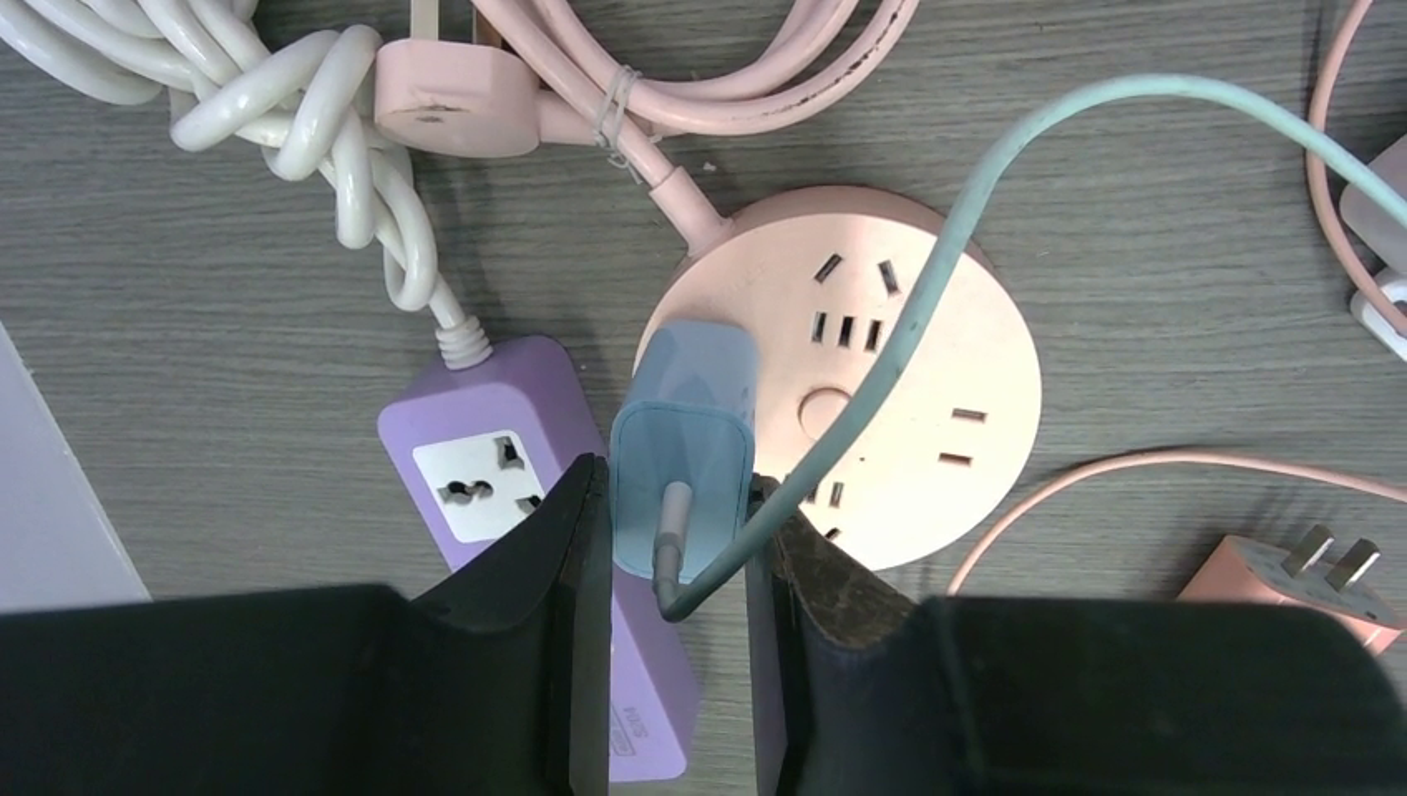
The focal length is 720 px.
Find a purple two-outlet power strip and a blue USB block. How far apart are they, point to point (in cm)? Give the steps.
Purple two-outlet power strip: pixel (485, 427), depth ≈ 19.3 cm
Blue USB block: pixel (681, 430), depth ≈ 13.0 cm
Gap in the image plane ≈ 5.5 cm
Depth gap = 19.3 − 13.0 = 6.3 cm
Straight-line distance = √(gap in the image plane² + depth gap²) = √(5.5² + 6.3²) = 8.4 cm
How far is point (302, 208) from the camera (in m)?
0.205
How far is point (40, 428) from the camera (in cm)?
28.8
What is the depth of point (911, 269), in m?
0.161
